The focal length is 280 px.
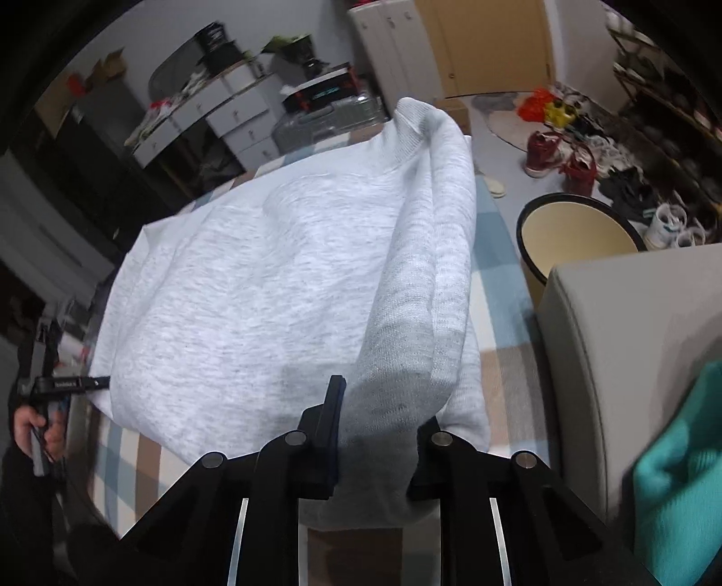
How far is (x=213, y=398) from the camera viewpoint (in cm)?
16.9

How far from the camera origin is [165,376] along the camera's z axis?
172mm

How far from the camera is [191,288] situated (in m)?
0.21

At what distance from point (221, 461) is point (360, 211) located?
0.609ft

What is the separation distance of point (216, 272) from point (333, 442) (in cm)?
19.6

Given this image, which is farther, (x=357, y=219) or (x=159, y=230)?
(x=159, y=230)

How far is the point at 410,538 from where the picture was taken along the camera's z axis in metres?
0.11

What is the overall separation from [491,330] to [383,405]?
110 millimetres

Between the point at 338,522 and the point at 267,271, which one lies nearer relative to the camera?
the point at 338,522

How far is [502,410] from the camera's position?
138 mm

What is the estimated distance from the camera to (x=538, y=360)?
145 millimetres

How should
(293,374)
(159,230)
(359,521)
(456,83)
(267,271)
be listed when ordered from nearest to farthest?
(359,521)
(293,374)
(267,271)
(159,230)
(456,83)

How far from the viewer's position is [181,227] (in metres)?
0.34

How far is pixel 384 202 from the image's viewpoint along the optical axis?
200mm

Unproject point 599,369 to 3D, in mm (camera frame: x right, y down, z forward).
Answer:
(109, 28, 96)

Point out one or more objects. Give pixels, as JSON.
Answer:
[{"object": "round bin", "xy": [573, 235]}, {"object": "teal garment", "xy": [677, 473]}, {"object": "pale grey box", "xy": [632, 361]}]

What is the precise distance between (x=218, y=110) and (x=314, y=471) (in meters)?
1.62

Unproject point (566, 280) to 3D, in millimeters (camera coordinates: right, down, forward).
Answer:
(107, -17, 123)
